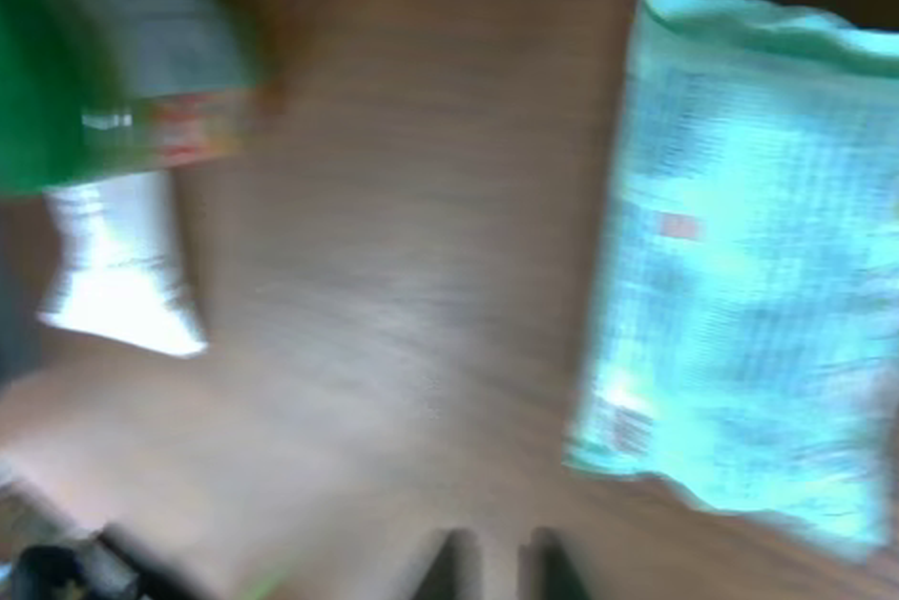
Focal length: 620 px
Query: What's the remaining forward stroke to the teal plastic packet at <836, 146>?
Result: 2.0 inches.
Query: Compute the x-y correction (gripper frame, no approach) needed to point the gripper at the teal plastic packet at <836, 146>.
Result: Right 2.6 inches and up 2.2 inches.
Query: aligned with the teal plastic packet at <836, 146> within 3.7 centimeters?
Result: No.
